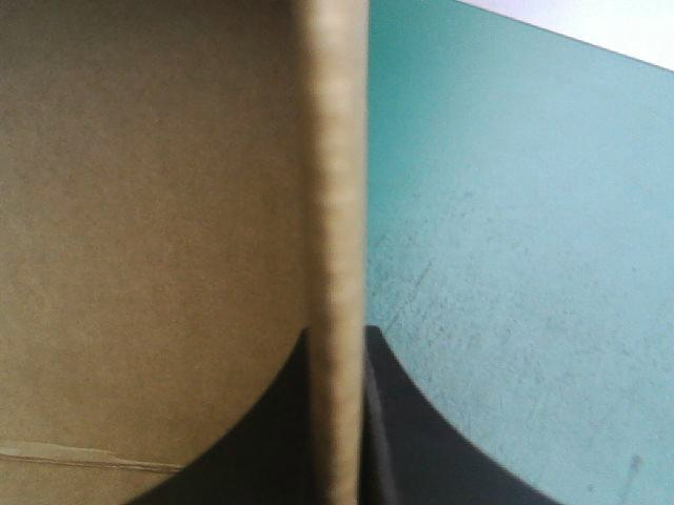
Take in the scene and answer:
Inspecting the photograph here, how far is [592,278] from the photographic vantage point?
0.433 metres

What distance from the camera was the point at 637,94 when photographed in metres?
0.509

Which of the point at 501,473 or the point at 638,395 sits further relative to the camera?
the point at 638,395

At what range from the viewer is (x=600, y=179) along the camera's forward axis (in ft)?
1.545

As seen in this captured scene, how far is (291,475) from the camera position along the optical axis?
6.5 cm

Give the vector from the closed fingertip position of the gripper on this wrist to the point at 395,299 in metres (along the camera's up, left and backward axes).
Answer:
(-0.028, -0.049, -0.314)

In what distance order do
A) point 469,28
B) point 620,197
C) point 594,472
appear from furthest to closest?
point 469,28, point 620,197, point 594,472

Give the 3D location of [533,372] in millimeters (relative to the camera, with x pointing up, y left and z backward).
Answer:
(-112, -153, -405)

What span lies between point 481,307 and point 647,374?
12.8 cm

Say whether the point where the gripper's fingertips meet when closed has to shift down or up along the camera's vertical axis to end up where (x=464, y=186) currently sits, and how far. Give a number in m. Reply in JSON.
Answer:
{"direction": "up", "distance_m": 0.070}

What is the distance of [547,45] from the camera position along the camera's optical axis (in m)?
0.540

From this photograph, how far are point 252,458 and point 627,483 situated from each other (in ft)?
1.304

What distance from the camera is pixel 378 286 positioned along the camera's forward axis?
0.442 meters

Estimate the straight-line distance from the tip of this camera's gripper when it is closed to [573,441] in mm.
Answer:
335

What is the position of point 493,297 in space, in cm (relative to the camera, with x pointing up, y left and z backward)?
(-5.7, -13.1, -43.2)

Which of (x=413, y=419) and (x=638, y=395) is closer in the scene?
(x=413, y=419)

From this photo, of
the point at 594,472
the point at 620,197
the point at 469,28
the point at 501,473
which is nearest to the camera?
the point at 501,473

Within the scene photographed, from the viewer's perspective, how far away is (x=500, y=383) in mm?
403

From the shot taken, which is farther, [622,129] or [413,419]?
[622,129]

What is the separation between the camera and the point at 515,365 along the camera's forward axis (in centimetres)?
40.8

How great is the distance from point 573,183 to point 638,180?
57 mm

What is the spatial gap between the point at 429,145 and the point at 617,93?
0.192 metres

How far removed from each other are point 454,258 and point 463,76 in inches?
7.86

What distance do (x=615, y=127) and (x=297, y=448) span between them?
1.690 ft

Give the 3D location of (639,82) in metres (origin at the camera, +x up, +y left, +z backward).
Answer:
(0.143, -0.298, -0.514)

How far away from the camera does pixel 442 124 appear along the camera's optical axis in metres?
0.507

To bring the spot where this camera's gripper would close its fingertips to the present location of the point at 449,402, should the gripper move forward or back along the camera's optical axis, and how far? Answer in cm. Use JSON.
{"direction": "forward", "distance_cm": 27.8}
